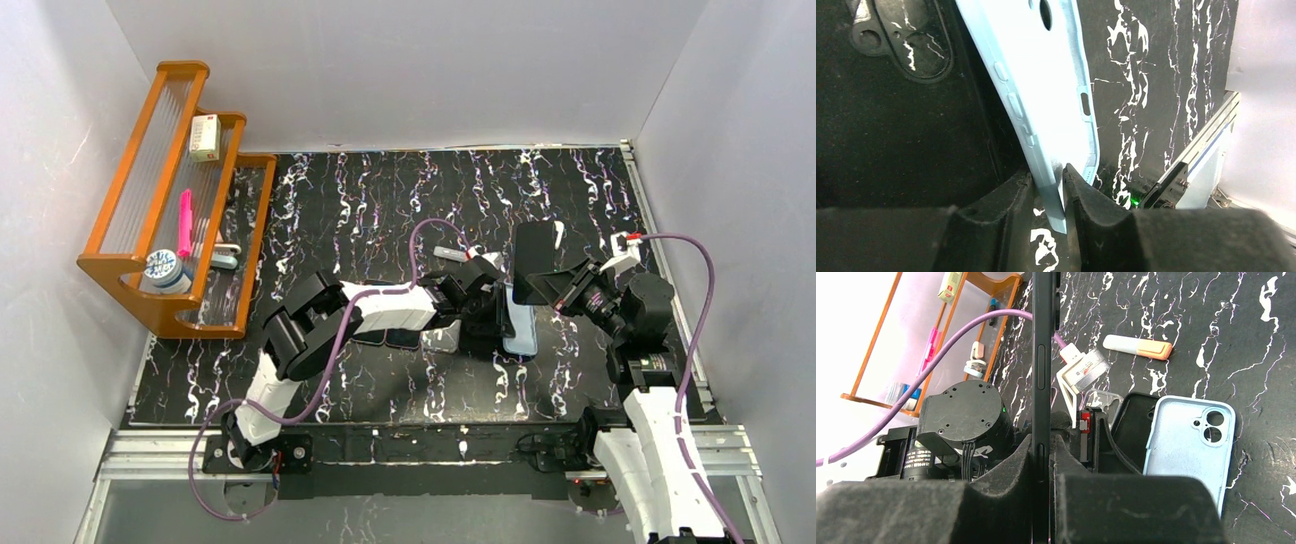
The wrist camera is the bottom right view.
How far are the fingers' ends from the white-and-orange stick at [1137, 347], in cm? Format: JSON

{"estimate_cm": 25.9}

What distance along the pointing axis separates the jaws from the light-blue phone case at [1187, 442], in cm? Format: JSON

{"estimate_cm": 6.1}

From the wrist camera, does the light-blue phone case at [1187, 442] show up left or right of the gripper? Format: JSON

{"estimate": "right"}

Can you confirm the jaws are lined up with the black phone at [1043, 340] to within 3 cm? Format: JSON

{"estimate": false}

